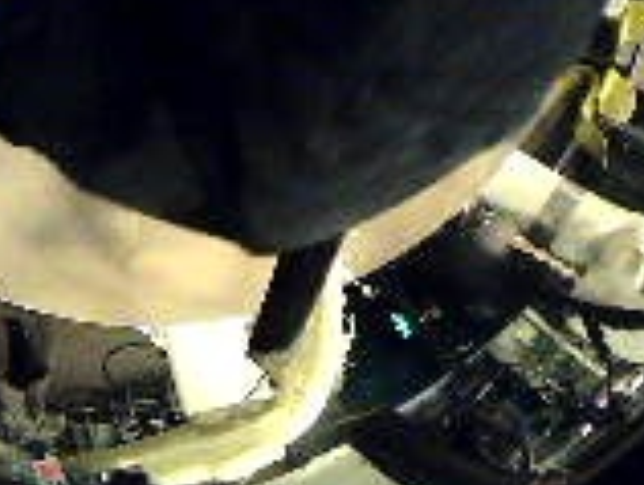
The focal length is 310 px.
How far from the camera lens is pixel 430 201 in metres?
0.304

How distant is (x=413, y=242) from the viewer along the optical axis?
0.358 metres

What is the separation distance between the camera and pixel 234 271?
0.764ft

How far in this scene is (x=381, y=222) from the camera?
278mm

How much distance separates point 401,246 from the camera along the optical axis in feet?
1.135

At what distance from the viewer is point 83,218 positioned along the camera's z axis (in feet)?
0.466

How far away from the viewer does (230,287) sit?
0.249 m

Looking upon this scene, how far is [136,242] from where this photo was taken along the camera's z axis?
0.171 metres

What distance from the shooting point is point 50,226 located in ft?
0.457
